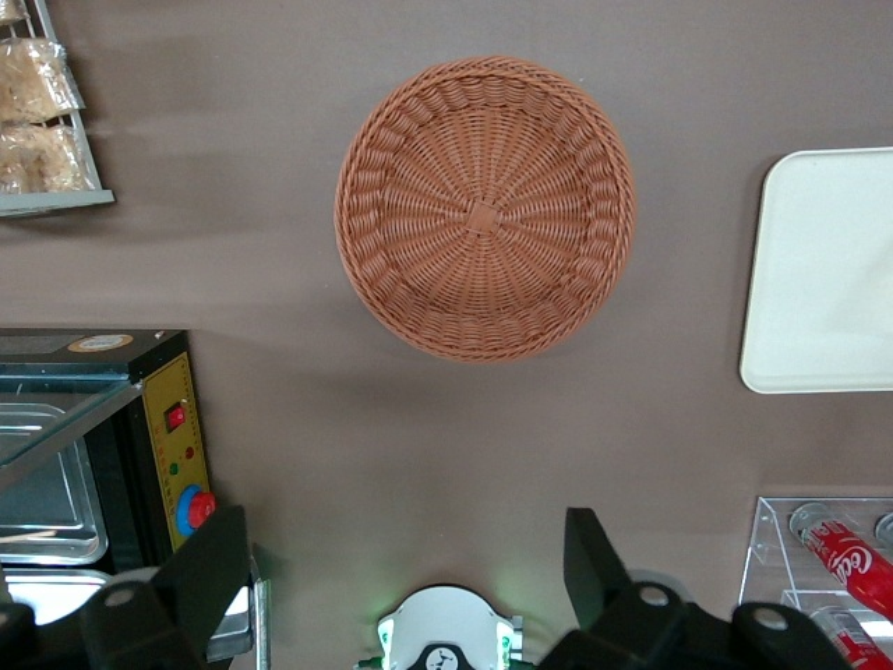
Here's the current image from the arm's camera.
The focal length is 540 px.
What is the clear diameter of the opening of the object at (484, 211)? 10.8 in
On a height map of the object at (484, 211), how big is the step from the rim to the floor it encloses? 1.8 in
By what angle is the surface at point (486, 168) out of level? 1 degree
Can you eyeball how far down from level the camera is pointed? 73 degrees
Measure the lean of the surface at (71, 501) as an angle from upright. 81 degrees
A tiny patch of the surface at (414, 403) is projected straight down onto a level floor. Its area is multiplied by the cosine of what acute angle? 0 degrees
